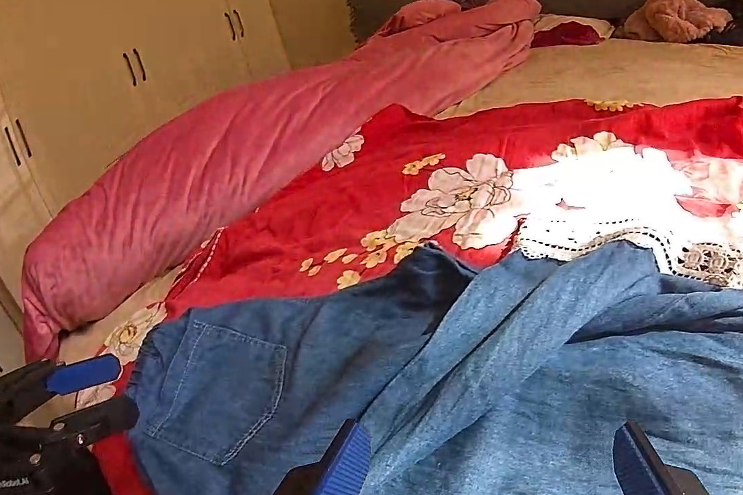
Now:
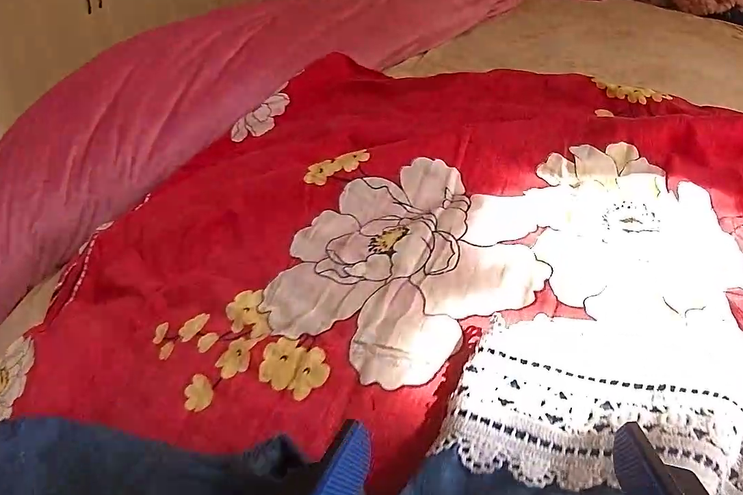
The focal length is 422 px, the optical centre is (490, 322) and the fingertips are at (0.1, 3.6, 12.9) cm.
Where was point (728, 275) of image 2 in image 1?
[677, 189]
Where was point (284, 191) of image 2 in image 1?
[389, 180]
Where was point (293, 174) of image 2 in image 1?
[392, 171]
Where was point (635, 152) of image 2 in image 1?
[613, 136]
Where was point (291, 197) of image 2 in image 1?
[394, 183]
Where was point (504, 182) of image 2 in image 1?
[532, 162]
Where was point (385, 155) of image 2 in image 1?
[455, 155]
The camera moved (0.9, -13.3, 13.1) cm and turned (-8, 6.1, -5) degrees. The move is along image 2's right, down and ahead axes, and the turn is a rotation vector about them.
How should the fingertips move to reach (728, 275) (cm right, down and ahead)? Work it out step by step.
Match in image 1: (677, 189)
Lens distortion: too large to triangulate
Estimated depth ≈ 21.8 cm
Right of the camera ≈ 14.0 cm
Down from the camera ≈ -2.7 cm
Offset = (right, down, depth) − fingertips = (14.0, -2.7, 21.8) − (0.1, 3.6, 12.9) = (13.9, -6.3, 8.9) cm
If I closed now, would that point be between the fingertips? no
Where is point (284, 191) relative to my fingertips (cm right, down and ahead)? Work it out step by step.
Match in image 1: (389, 180)
Lens distortion: significant, but it mostly cancels in the depth
Without the rotation = (389, 180) rotated by (8, -6.1, 5) degrees = (349, 93)
Shift in y = 93 − 191 = -98 px
Pixels from centre = 93 − 322 = -229 px
Depth = (focal length × move down − pixels from centre × move ahead) / shift = (422 × (-13.3) − (-229) × 13.1) / (-98) = (-5612.6 − (-2999.9)) / (-98) = -2612.7 / (-98) = 26.7 cm
Right of the camera ≈ -14.9 cm
Down from the camera ≈ -9.4 cm
Offset = (right, down, depth) − fingertips = (-14.9, -9.4, 26.7) − (0.1, 3.6, 12.9) = (-15.0, -13.0, 13.8) cm
If I closed now, would that point be between the fingertips? no
